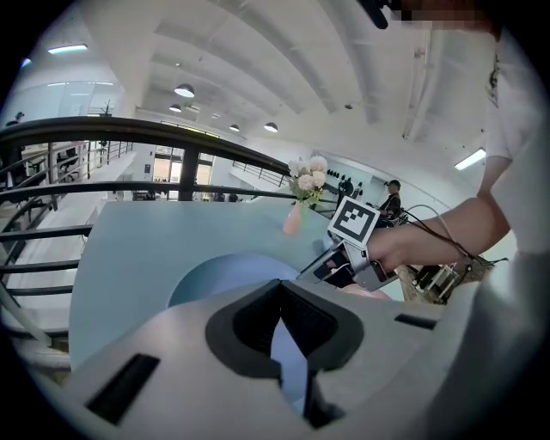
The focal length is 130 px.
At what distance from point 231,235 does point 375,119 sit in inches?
200.87

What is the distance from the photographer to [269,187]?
592.9 cm

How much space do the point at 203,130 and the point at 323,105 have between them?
231.17 inches

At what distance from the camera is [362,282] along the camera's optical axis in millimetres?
188

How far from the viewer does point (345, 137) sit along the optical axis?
3.777 metres

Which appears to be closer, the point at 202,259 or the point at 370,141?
the point at 202,259

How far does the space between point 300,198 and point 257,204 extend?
32.9 centimetres

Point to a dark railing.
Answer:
[129, 132]

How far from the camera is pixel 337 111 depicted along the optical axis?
361.4 cm

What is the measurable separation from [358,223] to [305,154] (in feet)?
17.729

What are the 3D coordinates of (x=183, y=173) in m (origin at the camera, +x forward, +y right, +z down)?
(0.459, -0.394, -0.182)

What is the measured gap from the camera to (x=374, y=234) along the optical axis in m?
0.185

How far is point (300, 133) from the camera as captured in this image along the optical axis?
15.764ft

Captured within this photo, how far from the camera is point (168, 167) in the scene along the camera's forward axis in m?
5.599

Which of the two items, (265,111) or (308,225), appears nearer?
(308,225)

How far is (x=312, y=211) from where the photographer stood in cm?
102.9

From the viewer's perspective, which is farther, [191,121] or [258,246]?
[191,121]

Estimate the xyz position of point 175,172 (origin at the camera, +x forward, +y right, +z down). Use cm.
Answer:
(604.7, -577.4, -251.2)
